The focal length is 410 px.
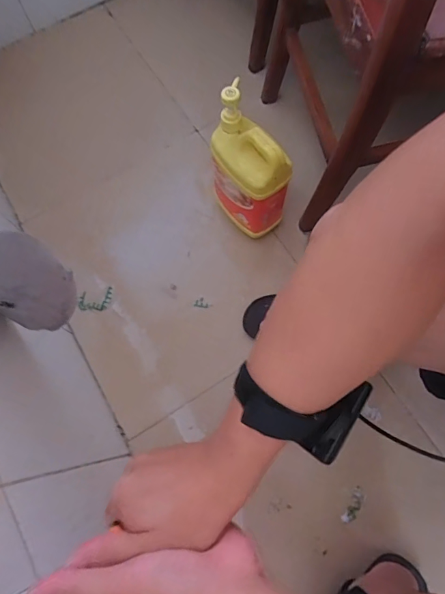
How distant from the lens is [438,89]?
0.51 m

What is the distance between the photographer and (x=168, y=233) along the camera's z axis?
825 mm

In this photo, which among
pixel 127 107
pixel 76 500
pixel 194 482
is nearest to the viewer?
pixel 194 482

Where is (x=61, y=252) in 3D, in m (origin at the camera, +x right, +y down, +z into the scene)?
(-0.317, -0.086, 0.798)

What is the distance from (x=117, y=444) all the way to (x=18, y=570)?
0.40 meters

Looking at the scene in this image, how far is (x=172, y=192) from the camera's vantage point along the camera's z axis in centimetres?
85.5

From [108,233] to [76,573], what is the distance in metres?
0.65

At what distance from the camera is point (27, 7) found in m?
0.93

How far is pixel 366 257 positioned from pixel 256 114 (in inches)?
33.89

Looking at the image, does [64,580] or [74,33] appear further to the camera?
[74,33]

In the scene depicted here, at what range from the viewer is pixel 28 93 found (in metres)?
1.07

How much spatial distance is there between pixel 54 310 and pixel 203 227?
0.43 metres

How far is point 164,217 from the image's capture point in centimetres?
83.5

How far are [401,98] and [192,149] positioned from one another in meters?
0.48

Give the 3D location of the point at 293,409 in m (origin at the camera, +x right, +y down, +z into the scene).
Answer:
(0.046, 0.072, 0.262)

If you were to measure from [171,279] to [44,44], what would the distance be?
0.72 meters

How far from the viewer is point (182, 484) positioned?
0.967 ft

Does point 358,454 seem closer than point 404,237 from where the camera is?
No

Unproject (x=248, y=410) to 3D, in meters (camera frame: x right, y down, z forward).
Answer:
(0.017, 0.074, 0.264)

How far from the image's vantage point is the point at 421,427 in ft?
2.35

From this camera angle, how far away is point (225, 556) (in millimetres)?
276

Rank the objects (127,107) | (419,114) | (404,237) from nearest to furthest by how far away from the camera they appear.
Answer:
(404,237)
(419,114)
(127,107)
